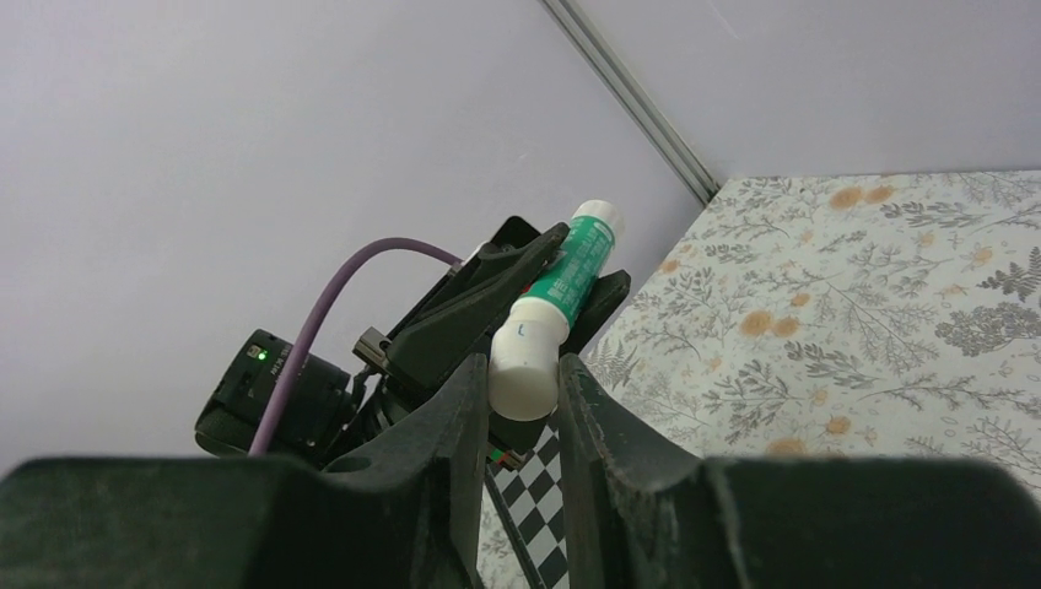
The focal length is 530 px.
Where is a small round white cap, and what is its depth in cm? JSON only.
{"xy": [526, 346], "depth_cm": 14.4}
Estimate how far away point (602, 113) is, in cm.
83.5
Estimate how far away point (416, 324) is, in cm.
19.2
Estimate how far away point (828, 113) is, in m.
0.623
